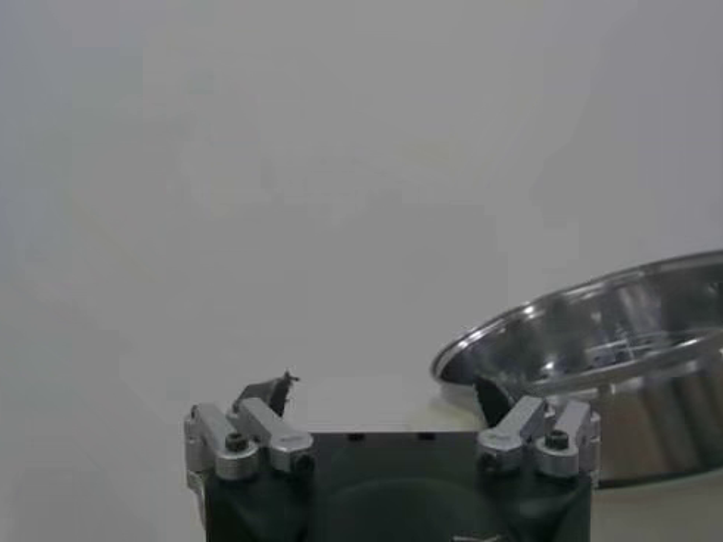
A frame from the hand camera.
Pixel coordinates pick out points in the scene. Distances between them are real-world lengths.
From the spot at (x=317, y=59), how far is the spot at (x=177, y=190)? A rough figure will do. Around 27 centimetres
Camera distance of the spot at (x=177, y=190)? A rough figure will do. Around 66 centimetres
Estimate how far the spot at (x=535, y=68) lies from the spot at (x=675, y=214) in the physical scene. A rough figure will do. Around 32 centimetres
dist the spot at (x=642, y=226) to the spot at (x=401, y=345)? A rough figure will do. Around 42 centimetres
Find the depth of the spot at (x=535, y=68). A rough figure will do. Around 73 centimetres
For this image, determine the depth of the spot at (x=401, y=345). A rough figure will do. Around 71 centimetres
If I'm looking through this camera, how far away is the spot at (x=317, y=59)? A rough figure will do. Around 68 centimetres
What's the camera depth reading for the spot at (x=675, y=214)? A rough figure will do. Around 76 centimetres
